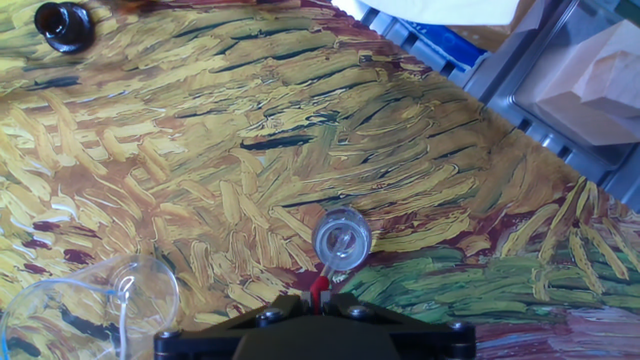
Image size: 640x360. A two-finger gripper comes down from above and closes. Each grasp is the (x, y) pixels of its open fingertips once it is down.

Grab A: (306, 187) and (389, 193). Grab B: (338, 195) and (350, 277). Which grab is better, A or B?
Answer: B

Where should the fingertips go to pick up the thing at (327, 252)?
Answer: [[301, 232], [383, 241]]

